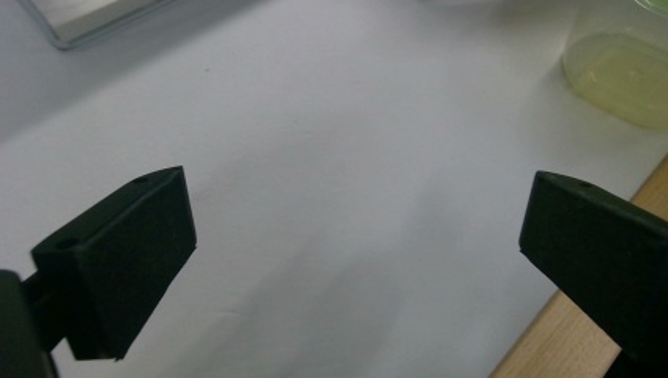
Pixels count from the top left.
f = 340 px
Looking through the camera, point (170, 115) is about seventeen centimetres away.
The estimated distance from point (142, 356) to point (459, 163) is fifteen centimetres.
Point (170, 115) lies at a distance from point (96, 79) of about six centimetres.
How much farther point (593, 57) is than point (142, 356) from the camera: six centimetres.
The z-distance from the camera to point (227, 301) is thirteen centimetres.
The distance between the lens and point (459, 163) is sixteen centimetres.
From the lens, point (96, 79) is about nineteen centimetres away.
